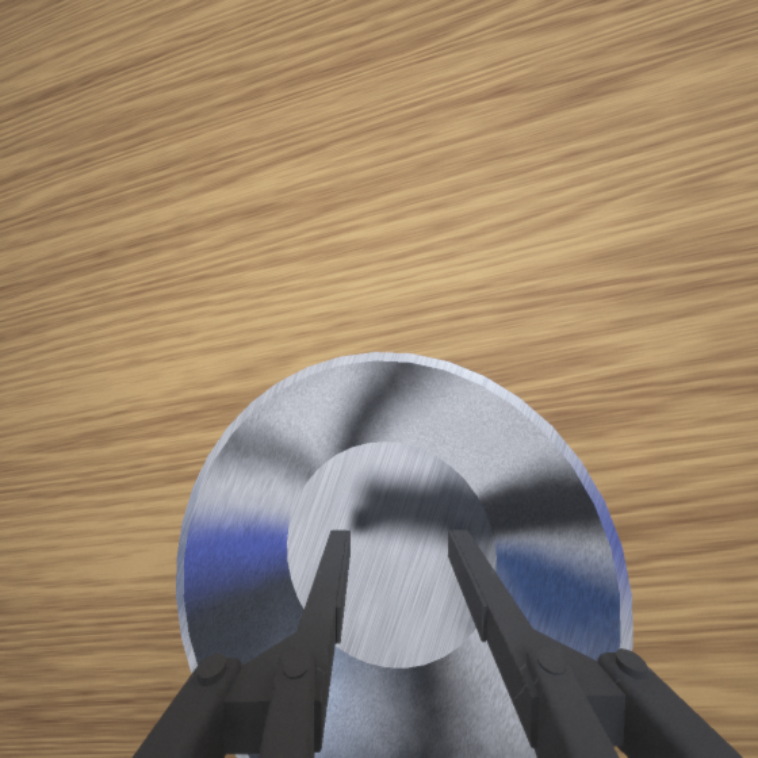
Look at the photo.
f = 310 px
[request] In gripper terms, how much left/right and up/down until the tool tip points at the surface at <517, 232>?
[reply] Right: 5.1 cm, up: 11.7 cm
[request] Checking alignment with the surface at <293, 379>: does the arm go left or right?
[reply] Left
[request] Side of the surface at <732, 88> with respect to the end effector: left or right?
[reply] Right
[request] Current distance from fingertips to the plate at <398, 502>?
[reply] 1.4 cm
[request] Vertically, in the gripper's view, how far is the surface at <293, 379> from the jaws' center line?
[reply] Up: 5.7 cm
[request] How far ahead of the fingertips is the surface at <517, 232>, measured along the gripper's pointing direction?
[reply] 2.5 cm
